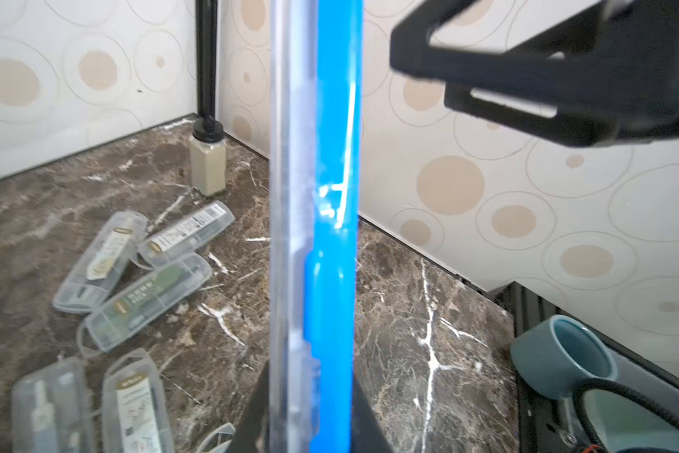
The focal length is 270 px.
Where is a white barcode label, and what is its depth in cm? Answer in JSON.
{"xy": [187, 226], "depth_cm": 37.0}
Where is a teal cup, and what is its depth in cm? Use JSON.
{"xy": [558, 352], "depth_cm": 31.7}
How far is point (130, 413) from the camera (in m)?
0.228
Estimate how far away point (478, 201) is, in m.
0.457
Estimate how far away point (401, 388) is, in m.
0.315
